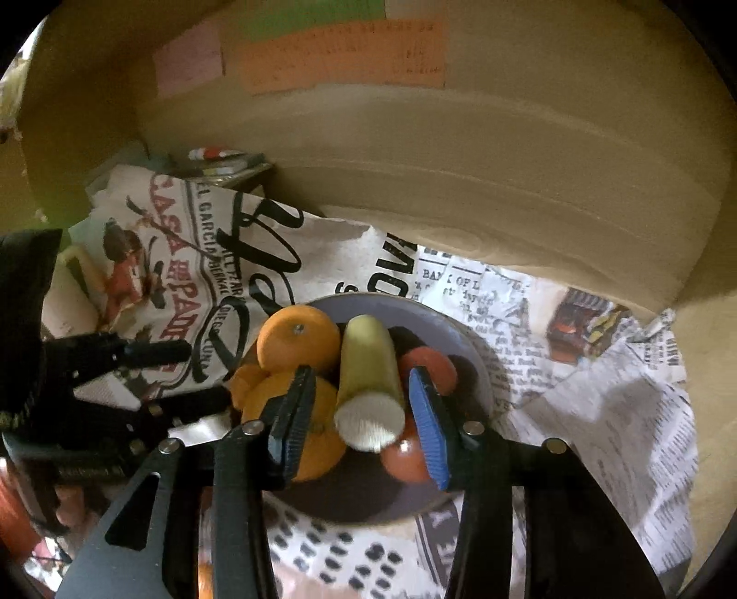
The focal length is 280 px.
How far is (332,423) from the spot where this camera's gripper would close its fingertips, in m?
0.04

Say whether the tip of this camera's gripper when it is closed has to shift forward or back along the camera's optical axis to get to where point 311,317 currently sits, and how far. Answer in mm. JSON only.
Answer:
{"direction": "forward", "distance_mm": 74}

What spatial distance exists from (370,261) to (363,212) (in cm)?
6.0

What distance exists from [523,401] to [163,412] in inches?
9.98

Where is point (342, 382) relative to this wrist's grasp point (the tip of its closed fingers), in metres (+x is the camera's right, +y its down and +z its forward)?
(-0.011, 0.006, 0.025)

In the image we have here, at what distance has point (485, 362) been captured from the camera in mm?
239

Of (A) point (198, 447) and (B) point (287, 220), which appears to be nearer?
(A) point (198, 447)

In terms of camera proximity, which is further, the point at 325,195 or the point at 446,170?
the point at 325,195

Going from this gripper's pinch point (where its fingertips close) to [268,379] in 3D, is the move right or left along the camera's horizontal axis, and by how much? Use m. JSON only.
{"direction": "left", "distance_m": 0.057}

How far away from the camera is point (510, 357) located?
23.8 cm

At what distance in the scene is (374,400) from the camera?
13.2 centimetres

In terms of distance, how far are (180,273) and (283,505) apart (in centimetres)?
24.2

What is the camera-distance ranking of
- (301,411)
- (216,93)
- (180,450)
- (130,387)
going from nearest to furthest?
(180,450) < (301,411) < (130,387) < (216,93)

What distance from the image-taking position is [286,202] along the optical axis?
32.0 centimetres

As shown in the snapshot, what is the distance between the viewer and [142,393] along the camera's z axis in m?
0.21

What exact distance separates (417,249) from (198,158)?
0.973 feet

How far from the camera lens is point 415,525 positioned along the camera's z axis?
0.14 meters

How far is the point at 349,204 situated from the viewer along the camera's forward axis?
29.3cm

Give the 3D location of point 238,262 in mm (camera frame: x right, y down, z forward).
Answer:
(-118, -41, 254)

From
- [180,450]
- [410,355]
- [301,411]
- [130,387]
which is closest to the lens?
[180,450]

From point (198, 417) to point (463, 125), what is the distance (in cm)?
27.8

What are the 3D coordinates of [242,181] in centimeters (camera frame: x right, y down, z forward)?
(-12.1, -12.8, 25.6)

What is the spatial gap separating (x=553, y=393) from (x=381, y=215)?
0.24 meters

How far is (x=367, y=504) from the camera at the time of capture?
14.6 centimetres

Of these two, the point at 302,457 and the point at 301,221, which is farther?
the point at 301,221

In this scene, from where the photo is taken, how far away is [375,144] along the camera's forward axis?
0.773ft

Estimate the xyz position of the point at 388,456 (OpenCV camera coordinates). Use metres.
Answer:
(0.016, 0.088, 0.148)
